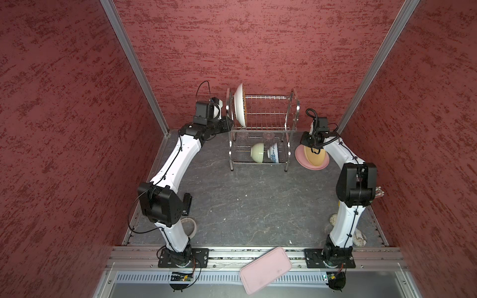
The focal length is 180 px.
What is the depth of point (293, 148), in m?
1.14
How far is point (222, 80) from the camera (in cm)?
96.8
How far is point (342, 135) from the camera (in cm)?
122.8
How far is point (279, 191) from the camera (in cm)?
95.7
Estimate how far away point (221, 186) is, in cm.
97.0
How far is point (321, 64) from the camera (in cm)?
90.7
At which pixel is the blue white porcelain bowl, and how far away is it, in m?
(272, 153), 0.946 m
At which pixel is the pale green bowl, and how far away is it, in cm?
(257, 152), 94.8 cm
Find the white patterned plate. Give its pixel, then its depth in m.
(239, 98), 0.749 m
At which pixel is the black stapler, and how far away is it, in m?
(187, 198), 0.905 m
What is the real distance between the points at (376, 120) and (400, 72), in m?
0.23
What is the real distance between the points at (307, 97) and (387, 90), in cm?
37.1
